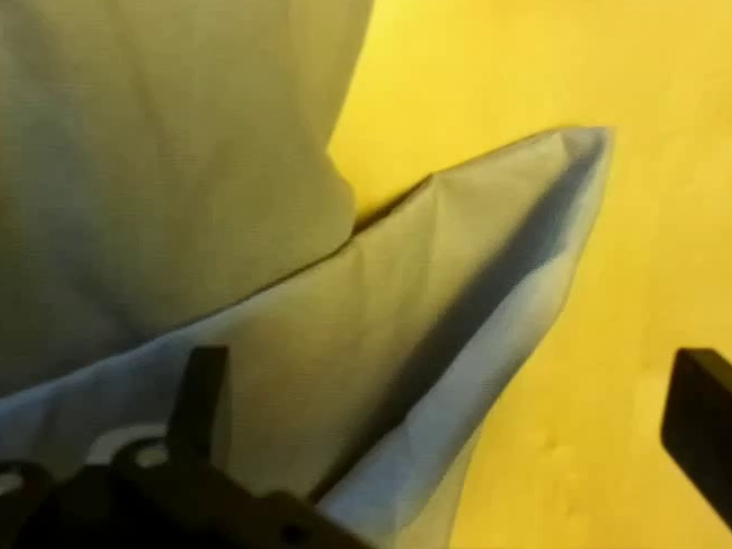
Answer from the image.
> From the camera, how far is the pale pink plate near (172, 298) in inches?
no pale pink plate in this image
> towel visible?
yes
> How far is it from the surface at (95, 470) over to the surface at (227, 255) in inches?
about 2.9in
